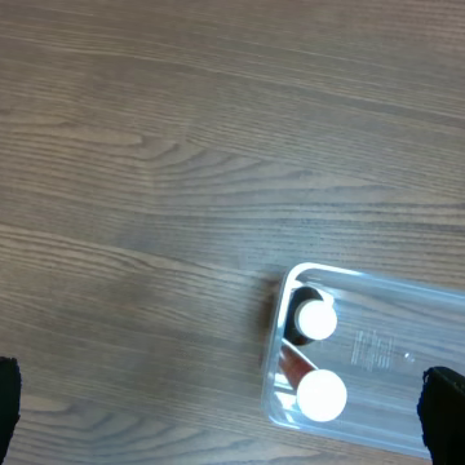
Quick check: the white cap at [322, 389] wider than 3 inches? no
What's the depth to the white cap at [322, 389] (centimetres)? 28.7
